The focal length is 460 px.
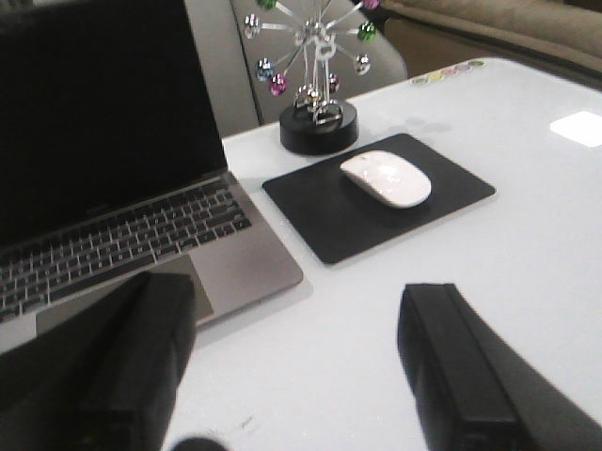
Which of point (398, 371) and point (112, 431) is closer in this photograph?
point (112, 431)

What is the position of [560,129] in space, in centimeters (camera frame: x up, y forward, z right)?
(9.5, 58.5, 32.5)

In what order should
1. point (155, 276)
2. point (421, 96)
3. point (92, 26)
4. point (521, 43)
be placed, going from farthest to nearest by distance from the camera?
point (521, 43) → point (421, 96) → point (92, 26) → point (155, 276)

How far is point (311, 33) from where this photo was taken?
0.547 metres

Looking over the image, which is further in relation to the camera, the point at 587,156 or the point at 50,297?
the point at 587,156

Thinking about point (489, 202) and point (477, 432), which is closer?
point (477, 432)

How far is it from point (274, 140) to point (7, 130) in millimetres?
308

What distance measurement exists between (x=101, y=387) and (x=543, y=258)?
413 millimetres

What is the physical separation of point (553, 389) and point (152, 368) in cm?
6.9

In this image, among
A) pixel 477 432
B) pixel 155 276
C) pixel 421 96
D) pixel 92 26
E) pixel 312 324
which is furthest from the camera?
pixel 421 96

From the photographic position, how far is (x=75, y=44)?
17.53 inches

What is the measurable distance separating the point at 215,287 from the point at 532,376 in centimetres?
34.6

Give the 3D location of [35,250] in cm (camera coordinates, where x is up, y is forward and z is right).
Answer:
(-4.6, 47.1, -27.0)

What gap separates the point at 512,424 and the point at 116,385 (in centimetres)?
6.4

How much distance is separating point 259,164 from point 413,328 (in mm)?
498

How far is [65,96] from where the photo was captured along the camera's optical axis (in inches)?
18.05

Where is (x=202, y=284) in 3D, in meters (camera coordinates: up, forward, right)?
(-0.071, 0.410, -0.088)

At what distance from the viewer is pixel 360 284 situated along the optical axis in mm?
406

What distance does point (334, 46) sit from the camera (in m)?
0.541

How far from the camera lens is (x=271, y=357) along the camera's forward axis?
1.159 ft

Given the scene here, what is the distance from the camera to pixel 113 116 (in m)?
0.484

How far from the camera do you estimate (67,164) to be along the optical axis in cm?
48.4

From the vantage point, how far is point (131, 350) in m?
0.086
